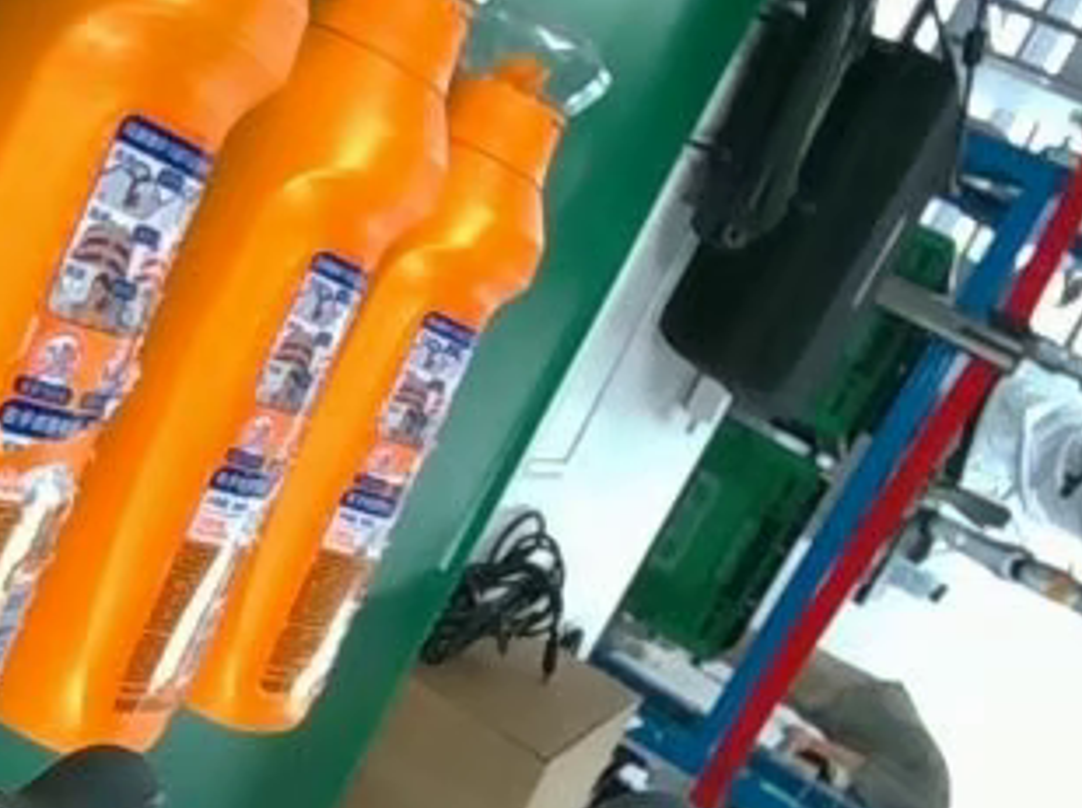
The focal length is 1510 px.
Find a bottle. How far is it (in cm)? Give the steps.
Location: (456, 271)
Endpoints: (254, 730), (556, 29)
Size in the image = sqrt((556 - 254)**2 + (730 - 29)**2) = 763 px
Physical size ~ 28.9 cm
Distance from the camera = focal length * physical size / size in the image = 1510 * 28.9 / 763 = 57.2 cm
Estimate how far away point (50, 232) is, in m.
0.350
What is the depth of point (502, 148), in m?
0.560
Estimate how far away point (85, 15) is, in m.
0.336
